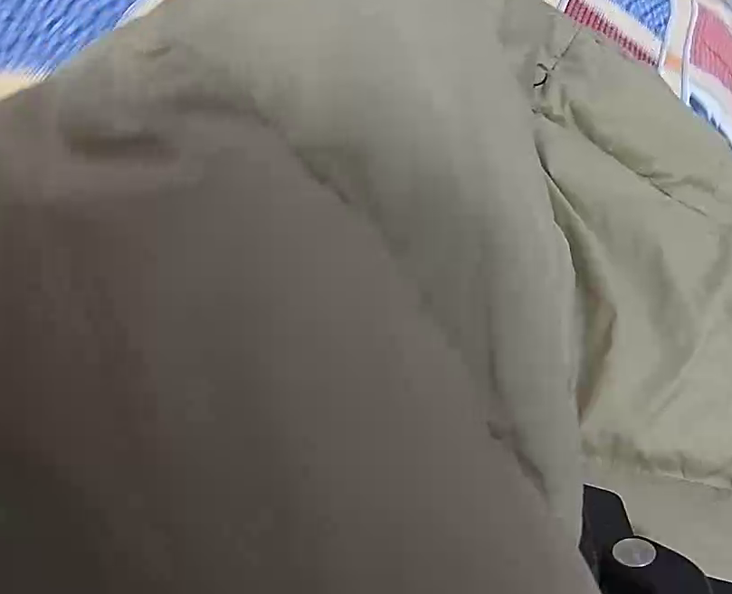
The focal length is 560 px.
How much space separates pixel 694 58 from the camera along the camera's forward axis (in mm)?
375

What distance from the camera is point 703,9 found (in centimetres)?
39.5

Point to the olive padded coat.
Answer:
(200,391)

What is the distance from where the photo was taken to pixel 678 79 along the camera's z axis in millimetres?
355

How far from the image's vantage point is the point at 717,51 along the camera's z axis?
387 mm

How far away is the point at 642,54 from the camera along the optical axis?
0.351 metres

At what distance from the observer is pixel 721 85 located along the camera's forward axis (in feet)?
1.228
